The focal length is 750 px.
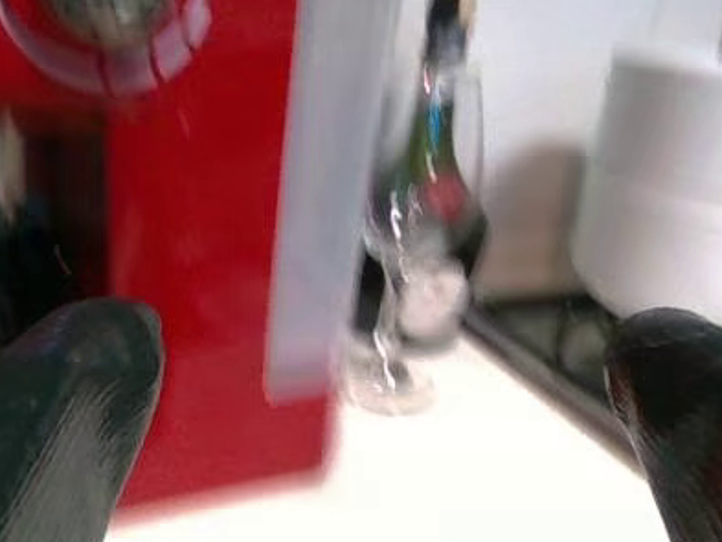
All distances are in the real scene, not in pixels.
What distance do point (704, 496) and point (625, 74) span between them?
0.445m

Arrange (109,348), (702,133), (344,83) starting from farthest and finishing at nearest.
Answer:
(702,133) > (344,83) > (109,348)

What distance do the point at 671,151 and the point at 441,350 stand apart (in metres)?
0.197

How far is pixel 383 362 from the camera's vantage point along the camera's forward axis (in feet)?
1.587

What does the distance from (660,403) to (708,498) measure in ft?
0.041

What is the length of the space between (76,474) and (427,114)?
0.437 m

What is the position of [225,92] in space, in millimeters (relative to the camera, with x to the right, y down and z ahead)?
(-52, -68, 280)

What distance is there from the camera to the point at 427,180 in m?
0.492

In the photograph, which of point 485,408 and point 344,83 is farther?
point 485,408

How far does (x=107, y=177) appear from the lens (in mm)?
277

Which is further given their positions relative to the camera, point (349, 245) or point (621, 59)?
point (621, 59)

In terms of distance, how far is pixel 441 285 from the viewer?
50.8 centimetres

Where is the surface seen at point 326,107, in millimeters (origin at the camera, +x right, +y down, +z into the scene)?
(-15, -68, 310)

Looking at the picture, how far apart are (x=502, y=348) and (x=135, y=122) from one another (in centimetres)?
33.8

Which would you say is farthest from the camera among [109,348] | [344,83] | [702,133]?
[702,133]

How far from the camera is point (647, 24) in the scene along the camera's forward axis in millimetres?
658

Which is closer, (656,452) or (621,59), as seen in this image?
(656,452)

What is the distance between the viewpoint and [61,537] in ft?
0.230

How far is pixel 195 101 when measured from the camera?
0.276 meters

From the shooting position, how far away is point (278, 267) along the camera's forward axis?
0.325 meters

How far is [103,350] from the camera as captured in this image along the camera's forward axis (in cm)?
8.0

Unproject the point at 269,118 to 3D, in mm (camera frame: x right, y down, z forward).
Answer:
(-37, -60, 295)
